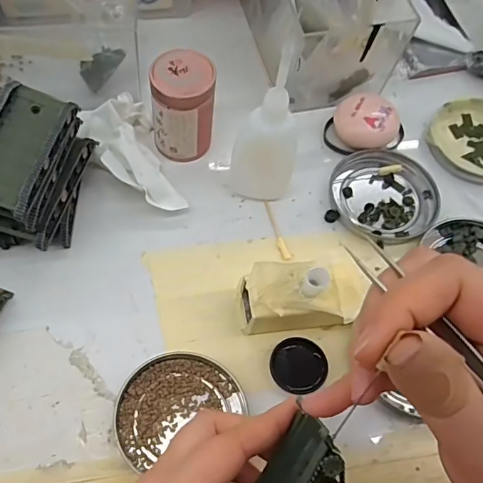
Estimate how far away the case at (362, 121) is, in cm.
35.8
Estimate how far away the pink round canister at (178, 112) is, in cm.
33.3
